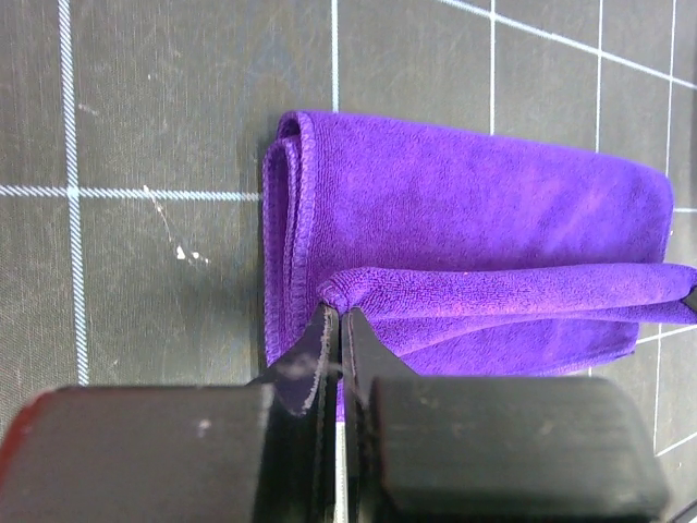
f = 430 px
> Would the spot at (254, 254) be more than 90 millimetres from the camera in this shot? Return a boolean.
true
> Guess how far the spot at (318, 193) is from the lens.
The camera is 167 millimetres from the spot at (318, 193).
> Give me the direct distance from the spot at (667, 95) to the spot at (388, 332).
Straight line: 343 millimetres.
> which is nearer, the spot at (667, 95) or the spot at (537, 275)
The nearer one is the spot at (537, 275).
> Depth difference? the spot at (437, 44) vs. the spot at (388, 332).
Depth difference is 45 millimetres.
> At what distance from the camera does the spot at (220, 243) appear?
That's 173 millimetres.
